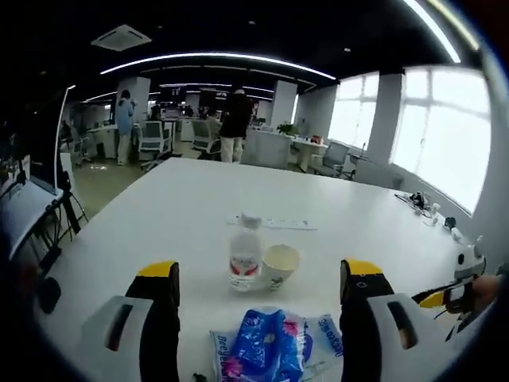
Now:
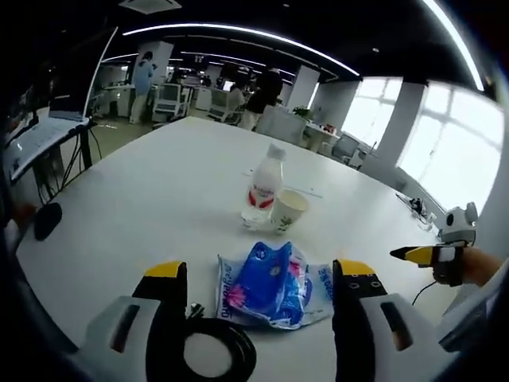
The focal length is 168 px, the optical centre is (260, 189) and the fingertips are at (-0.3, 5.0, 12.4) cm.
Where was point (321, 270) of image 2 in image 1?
[322, 320]
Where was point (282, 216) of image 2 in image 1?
[272, 277]
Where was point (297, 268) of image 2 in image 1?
[295, 327]
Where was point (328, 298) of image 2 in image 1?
[331, 347]
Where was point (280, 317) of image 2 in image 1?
[279, 380]
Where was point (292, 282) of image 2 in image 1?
[290, 343]
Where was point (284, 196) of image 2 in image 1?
[270, 255]
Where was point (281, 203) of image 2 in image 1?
[268, 266]
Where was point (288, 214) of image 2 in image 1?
[277, 274]
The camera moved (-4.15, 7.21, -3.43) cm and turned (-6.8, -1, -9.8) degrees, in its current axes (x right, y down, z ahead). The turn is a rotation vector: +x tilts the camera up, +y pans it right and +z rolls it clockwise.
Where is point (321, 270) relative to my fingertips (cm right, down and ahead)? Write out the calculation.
Same point in image 1: (322, 320)
Lens distortion: too large to triangulate
Depth: about 28.2 cm
Right of the camera: about 11.9 cm
Down from the camera: about 15.6 cm
From the fingertips = (right, down, depth) - fingertips = (11.9, 15.6, 28.2) - (-0.3, 5.0, 12.4) = (12.2, 10.6, 15.8) cm
Between the fingers? no
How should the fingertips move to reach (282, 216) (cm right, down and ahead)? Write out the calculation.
Same point in image 1: (272, 277)
Lens distortion: too large to triangulate
Depth: about 32.4 cm
Right of the camera: about 4.4 cm
Down from the camera: about 5.4 cm
From the fingertips = (right, down, depth) - fingertips = (4.4, 5.4, 32.4) - (-0.3, 5.0, 12.4) = (4.7, 0.4, 20.0) cm
Between the fingers? no
